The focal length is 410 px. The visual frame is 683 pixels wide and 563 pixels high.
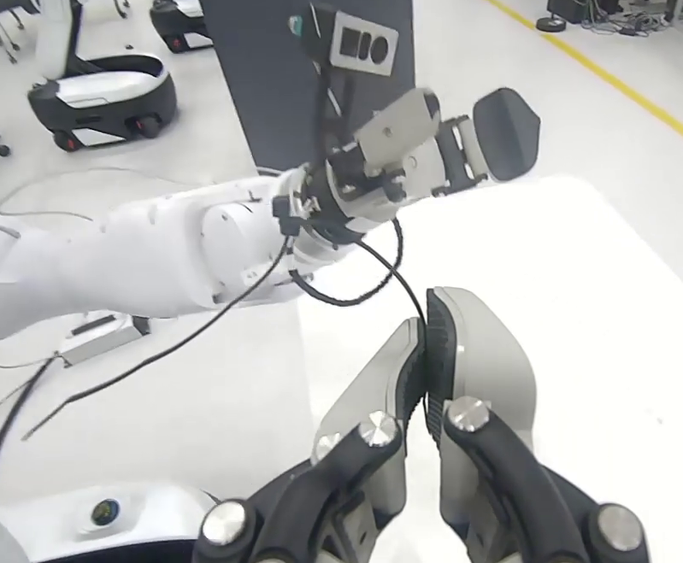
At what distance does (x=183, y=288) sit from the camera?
375 mm

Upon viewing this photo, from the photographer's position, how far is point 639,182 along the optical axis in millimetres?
1926

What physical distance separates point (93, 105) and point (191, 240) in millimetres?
2653

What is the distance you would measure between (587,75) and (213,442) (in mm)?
3493

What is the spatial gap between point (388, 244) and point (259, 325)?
0.946 m

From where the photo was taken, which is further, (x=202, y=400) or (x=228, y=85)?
(x=228, y=85)

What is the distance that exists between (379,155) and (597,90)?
331.8 centimetres

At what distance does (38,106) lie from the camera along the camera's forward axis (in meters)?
2.454

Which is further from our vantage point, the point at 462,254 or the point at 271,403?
the point at 271,403

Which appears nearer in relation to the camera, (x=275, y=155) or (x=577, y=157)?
(x=275, y=155)

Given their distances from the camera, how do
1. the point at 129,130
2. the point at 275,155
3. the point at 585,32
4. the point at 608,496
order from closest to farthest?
the point at 608,496 → the point at 275,155 → the point at 129,130 → the point at 585,32

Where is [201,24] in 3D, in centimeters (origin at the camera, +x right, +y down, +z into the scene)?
(-112.8, -209.7, 353.6)

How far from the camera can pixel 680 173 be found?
76.08 inches

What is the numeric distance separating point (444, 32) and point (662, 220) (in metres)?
3.043

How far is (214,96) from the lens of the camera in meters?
3.181

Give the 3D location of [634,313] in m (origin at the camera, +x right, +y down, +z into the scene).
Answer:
(0.444, 0.044, 0.547)

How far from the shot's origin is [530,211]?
2.443 feet

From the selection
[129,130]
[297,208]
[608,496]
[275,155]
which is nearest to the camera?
[297,208]

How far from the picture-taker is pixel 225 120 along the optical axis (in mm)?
2882

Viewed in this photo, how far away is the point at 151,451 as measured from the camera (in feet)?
4.170

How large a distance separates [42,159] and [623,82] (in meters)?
4.008

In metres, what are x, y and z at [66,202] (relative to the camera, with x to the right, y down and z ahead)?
(-1.485, -0.434, 2.397)

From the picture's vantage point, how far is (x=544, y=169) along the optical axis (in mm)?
2133
